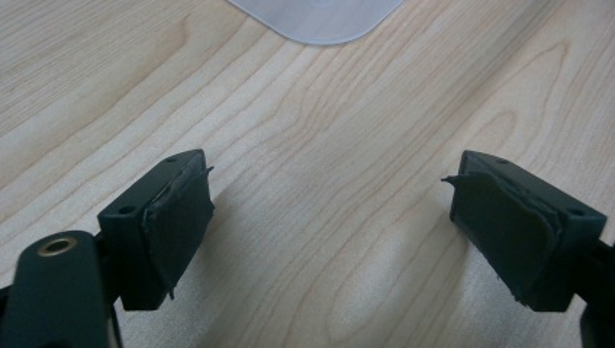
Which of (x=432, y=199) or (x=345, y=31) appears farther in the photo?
(x=345, y=31)

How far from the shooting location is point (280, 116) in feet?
0.382

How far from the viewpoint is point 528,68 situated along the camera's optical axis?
12.7 cm

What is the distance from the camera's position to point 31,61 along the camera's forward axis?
0.417ft

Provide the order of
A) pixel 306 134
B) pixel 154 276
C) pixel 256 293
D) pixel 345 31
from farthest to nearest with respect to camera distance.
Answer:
1. pixel 345 31
2. pixel 306 134
3. pixel 256 293
4. pixel 154 276

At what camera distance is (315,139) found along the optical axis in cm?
11.3

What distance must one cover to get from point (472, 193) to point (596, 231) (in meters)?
0.026

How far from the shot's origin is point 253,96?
0.395 ft

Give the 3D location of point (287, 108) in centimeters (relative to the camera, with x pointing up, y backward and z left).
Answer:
(2.5, -11.8, 0.7)

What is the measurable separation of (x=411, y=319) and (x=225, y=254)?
5.7 centimetres

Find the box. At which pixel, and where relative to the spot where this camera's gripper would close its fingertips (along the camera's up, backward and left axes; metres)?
[319,16], offset (0.076, -0.026, 0.005)

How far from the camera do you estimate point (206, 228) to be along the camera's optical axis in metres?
0.098

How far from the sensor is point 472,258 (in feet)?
0.313

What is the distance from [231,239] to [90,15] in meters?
0.124

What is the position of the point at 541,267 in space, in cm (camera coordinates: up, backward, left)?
(-1.9, -6.1, -4.6)

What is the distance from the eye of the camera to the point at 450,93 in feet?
0.399

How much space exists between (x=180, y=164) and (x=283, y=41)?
0.258 feet
